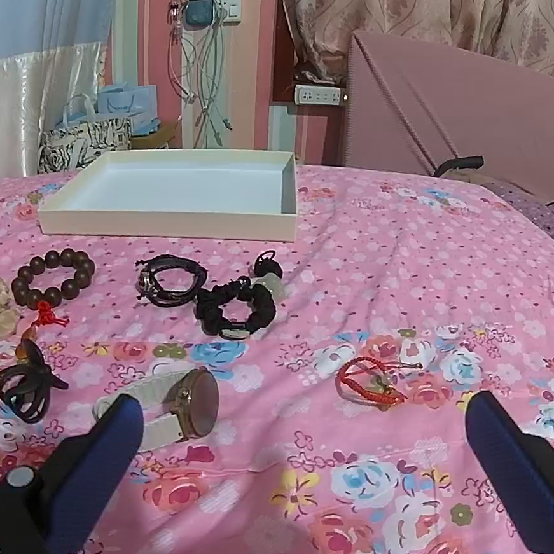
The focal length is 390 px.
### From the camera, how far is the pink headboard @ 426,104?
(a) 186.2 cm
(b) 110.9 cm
b

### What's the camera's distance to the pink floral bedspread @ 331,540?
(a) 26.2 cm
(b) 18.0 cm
b

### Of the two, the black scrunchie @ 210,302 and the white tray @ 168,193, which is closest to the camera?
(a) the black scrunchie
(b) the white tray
a

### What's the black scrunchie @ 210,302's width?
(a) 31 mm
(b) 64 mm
b

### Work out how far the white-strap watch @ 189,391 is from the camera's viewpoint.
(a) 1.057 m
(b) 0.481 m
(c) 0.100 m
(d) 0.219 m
d

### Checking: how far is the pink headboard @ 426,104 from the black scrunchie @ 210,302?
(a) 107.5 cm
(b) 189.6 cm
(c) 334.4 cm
a

